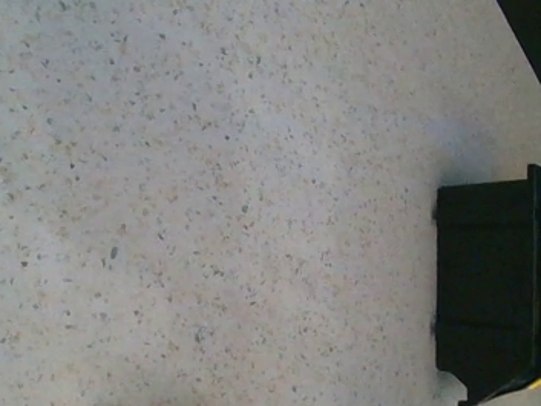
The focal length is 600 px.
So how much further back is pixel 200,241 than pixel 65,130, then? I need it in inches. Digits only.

2.0

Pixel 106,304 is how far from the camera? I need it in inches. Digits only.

10.0

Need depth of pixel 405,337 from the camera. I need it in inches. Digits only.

17.2

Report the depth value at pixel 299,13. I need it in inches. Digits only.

14.5

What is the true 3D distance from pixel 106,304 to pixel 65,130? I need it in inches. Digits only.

3.0

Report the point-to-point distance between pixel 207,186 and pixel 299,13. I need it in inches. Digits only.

5.2

